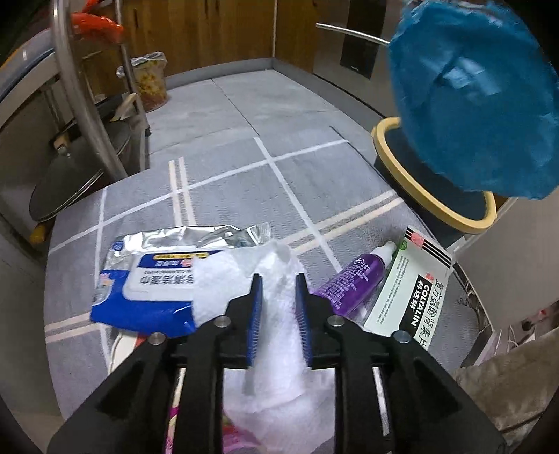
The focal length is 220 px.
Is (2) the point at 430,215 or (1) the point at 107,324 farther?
(2) the point at 430,215

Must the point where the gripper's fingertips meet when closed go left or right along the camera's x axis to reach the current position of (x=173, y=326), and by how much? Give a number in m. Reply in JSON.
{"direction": "left", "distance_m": 0.072}

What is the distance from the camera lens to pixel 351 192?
0.834 feet

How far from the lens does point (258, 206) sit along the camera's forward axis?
0.238 m

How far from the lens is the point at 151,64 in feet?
2.188

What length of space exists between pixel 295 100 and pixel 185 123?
1.721ft

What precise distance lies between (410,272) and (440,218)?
0.331 feet

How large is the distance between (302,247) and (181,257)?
115 millimetres

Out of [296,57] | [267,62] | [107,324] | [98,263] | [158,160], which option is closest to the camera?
[107,324]

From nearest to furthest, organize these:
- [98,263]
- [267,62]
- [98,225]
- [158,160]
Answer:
[98,263], [98,225], [158,160], [267,62]

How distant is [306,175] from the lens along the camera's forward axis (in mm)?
267

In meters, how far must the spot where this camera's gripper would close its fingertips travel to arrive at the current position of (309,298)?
0.038

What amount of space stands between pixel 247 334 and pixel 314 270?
0.438 ft

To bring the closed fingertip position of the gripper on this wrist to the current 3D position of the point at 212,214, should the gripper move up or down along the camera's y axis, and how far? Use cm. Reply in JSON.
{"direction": "up", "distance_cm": 5.1}

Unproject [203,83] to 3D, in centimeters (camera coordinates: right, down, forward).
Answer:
(-45.0, -89.5, 105.3)

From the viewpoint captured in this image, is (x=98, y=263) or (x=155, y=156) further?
(x=155, y=156)

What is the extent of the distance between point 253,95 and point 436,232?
1021 mm

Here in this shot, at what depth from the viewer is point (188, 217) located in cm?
22.6

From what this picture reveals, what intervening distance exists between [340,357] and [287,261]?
8.9 cm

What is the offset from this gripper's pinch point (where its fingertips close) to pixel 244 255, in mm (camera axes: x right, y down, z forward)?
(-22, -16, 21)

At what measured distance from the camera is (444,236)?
237 mm

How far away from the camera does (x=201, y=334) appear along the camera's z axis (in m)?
0.068

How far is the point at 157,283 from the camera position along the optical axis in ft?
0.465

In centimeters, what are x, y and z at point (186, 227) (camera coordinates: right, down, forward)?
(-8.8, -0.1, 19.8)

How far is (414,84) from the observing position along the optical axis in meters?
0.104

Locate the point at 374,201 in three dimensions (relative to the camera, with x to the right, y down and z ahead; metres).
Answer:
(0.121, -0.034, 0.247)

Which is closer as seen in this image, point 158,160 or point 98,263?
point 98,263
